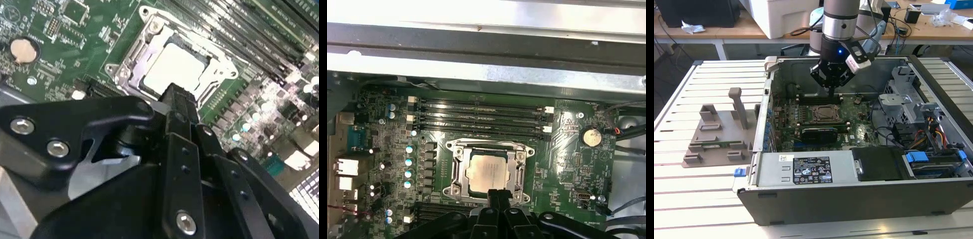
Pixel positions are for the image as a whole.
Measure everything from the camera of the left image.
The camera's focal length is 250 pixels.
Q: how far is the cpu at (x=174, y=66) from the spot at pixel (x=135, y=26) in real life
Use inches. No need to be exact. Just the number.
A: 2
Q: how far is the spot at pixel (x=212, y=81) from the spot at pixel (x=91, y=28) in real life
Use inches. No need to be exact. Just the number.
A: 4
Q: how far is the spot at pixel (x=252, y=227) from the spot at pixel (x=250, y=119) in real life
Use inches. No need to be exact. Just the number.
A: 8
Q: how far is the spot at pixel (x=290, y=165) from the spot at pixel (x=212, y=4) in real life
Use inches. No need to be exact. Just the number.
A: 7
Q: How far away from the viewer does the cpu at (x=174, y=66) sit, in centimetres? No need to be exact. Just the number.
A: 22
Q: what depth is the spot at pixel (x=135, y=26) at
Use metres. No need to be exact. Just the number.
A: 0.20
